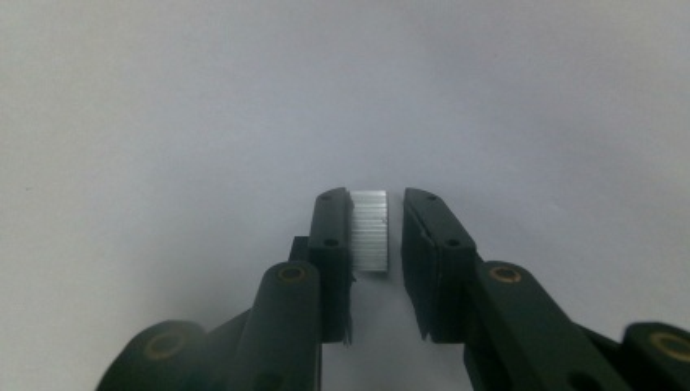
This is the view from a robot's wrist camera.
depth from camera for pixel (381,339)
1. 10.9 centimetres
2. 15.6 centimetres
1. 10.9 centimetres
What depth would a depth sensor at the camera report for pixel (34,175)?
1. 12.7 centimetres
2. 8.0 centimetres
1. 12.7 centimetres
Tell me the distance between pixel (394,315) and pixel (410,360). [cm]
1.4 centimetres
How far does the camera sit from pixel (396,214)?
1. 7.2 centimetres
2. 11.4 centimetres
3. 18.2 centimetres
2. 11.4 centimetres
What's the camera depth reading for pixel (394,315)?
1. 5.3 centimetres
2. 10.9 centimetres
2. 10.9 centimetres
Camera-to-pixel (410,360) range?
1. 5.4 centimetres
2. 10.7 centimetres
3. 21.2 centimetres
2. 10.7 centimetres
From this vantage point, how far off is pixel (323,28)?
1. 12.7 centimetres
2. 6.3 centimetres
1. 12.7 centimetres
